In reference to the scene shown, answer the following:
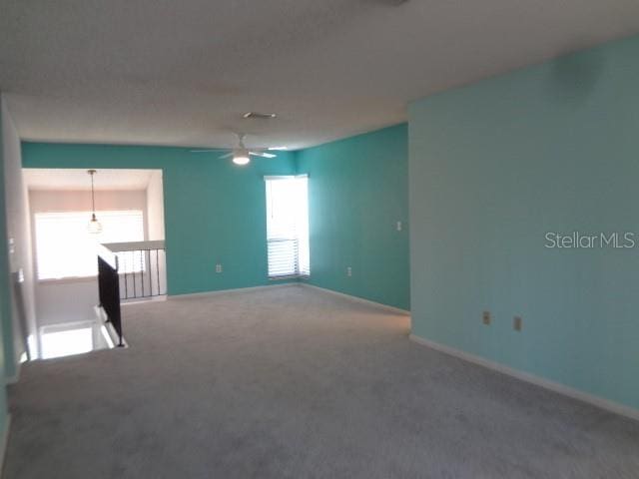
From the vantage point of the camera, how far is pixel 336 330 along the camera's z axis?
5332 mm

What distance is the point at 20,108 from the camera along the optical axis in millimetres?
4434

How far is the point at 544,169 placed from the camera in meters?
3.52

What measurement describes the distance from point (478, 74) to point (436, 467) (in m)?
2.83

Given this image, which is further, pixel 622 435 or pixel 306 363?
pixel 306 363

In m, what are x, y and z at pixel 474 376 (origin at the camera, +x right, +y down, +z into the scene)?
(1.24, 1.10, 3.84)

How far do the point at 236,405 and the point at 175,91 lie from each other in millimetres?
2526

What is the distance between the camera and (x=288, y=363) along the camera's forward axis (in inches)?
169

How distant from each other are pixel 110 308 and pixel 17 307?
105cm

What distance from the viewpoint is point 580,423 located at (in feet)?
9.81

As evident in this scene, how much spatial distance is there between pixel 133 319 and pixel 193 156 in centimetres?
269

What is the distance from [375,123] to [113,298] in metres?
3.63

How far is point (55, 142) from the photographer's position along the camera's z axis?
6.46m

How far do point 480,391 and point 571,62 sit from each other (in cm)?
241

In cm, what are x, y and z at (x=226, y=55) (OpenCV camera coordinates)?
(-60, -118, 308)

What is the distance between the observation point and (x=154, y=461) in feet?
8.82

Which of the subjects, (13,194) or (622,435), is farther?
(13,194)

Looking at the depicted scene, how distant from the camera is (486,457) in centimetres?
264

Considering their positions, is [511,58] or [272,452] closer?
[272,452]

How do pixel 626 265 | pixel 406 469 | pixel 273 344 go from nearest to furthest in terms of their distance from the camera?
pixel 406 469 < pixel 626 265 < pixel 273 344

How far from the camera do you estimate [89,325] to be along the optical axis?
8.80 metres

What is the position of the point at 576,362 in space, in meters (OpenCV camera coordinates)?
(1.81, 0.87, 3.37)

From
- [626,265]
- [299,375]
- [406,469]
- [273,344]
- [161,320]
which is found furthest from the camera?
[161,320]
